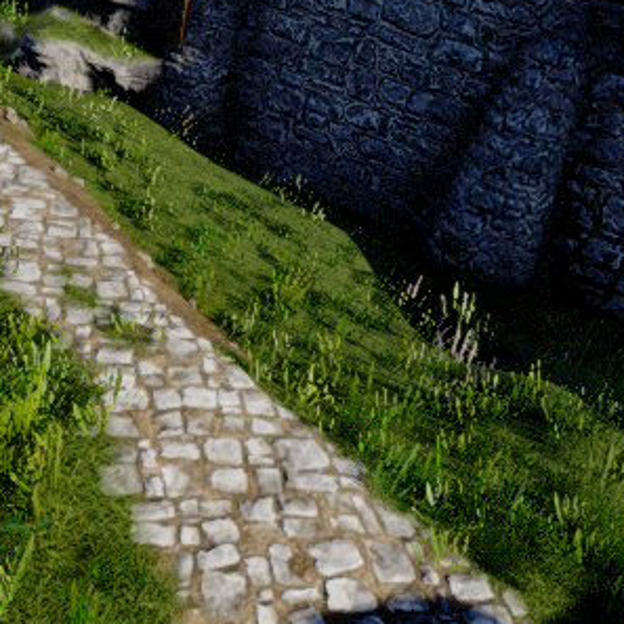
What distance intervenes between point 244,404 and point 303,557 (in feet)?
5.66

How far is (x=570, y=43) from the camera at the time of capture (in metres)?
13.1

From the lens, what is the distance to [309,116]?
54.1ft

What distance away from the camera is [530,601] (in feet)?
19.7

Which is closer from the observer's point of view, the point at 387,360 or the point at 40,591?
the point at 40,591

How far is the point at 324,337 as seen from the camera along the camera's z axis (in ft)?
33.0

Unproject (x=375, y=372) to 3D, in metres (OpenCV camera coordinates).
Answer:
(0.83, 0.76, 9.37)

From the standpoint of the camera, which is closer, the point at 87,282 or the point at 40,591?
the point at 40,591

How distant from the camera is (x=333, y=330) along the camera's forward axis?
410 inches

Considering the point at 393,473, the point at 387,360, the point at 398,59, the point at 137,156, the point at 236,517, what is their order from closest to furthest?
the point at 236,517
the point at 393,473
the point at 387,360
the point at 137,156
the point at 398,59

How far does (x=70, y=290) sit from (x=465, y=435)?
4.85 metres

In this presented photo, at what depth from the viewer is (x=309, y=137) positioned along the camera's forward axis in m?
16.7

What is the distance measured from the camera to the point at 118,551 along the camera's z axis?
499cm

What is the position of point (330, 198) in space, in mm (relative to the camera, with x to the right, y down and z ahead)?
(471, -2998, 17237)

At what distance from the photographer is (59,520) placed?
17.7ft

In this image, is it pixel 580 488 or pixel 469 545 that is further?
pixel 580 488

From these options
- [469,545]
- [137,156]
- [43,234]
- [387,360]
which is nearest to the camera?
[469,545]

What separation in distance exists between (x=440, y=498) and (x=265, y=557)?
6.66ft

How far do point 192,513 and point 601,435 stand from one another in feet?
18.6

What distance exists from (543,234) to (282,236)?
5.59 m

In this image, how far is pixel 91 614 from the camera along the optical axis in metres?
4.91

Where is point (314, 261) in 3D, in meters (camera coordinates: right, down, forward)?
(0.02, -0.98, 12.44)

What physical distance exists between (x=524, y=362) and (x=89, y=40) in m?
12.5
